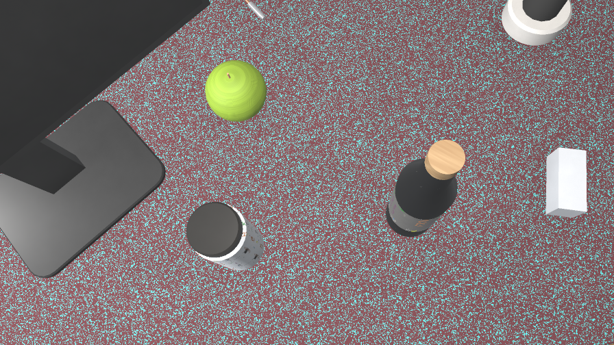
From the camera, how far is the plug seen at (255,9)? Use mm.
701
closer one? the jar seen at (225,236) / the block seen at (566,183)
jar
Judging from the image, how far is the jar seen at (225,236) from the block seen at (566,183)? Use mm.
410
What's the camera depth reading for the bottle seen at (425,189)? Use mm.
432
